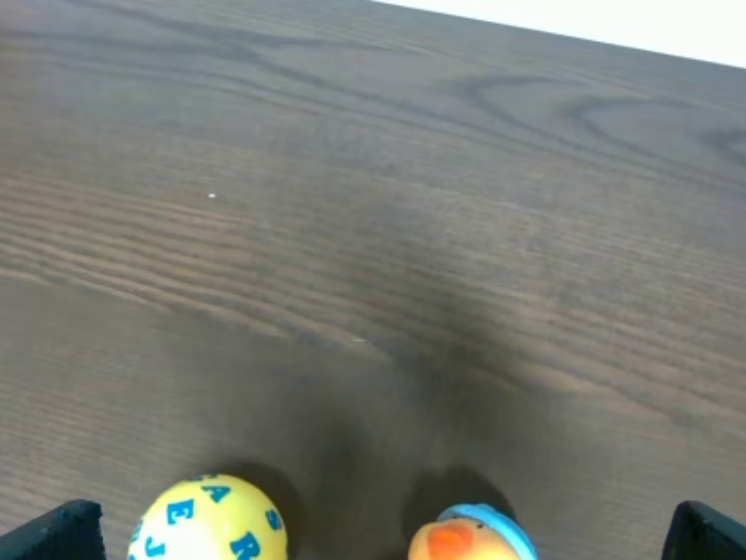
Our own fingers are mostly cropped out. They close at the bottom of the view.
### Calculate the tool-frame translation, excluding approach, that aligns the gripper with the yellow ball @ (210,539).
Left by 64 mm, down by 103 mm.

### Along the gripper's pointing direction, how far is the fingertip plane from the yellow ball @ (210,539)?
Roughly 98 mm.

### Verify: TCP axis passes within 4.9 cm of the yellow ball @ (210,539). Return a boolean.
false

